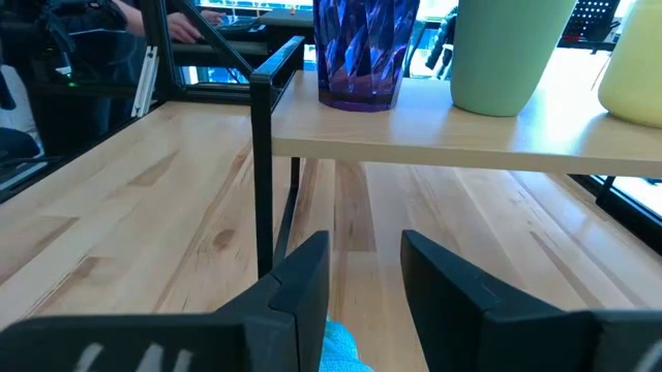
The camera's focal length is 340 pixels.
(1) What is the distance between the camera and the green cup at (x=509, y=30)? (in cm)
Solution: 21.8
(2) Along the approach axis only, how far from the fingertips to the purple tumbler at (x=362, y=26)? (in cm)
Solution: 14.2
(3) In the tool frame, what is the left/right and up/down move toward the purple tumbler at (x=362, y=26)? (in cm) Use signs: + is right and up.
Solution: 0.5, 7.7
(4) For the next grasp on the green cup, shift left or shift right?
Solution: right
